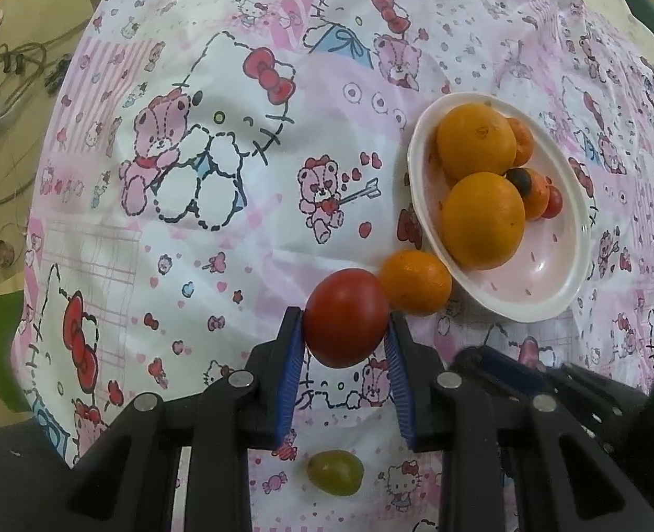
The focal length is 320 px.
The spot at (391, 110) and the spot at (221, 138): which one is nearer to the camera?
the spot at (221, 138)
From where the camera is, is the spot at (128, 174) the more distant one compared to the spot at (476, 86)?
no
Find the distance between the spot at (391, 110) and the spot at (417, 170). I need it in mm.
52 millimetres
